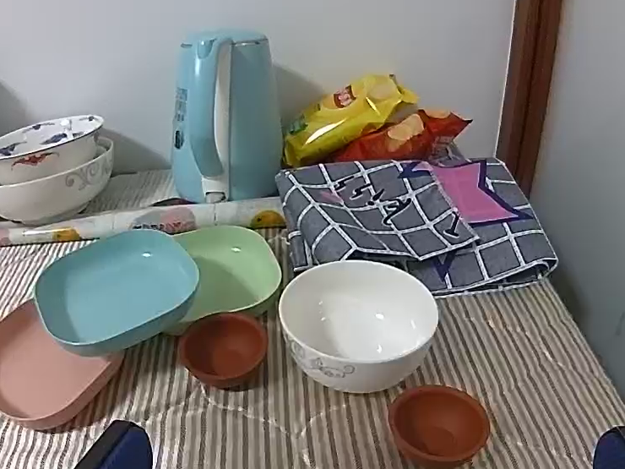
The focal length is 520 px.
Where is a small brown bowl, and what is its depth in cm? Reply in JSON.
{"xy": [440, 428], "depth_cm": 37.1}
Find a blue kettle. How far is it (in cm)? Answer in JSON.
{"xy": [229, 130], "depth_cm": 56.2}
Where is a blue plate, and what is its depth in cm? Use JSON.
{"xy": [111, 294], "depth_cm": 42.5}
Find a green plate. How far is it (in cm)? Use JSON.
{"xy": [238, 268], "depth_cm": 52.2}
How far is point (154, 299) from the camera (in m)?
0.420
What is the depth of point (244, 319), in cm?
42.1
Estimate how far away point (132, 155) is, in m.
0.703
